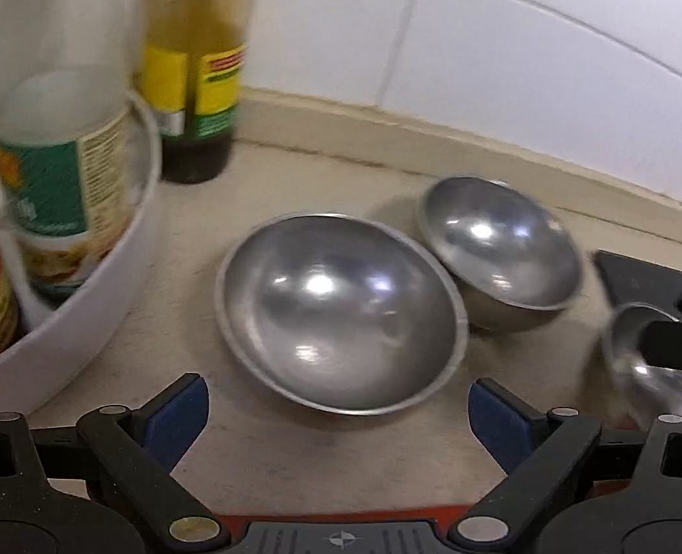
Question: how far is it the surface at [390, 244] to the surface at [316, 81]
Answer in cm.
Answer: 16.8 centimeters

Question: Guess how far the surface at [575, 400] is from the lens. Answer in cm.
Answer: 26.5 centimeters

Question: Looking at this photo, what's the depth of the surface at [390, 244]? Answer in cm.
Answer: 24.6 centimeters

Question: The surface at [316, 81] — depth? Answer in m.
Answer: 0.344 meters

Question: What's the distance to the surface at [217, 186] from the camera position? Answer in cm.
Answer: 31.9 centimeters

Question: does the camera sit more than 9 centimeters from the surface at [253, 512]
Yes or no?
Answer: Yes

